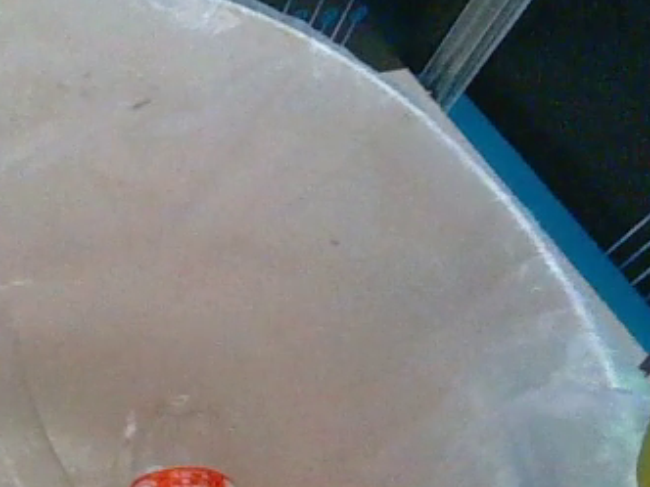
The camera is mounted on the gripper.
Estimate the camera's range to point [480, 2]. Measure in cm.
around 77.9cm

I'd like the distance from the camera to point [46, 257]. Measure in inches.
around 11.4in

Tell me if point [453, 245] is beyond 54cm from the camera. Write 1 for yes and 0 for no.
0

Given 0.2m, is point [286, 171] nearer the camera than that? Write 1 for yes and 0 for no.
0

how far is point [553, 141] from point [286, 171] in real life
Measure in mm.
around 589mm

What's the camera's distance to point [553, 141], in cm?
around 79.9cm

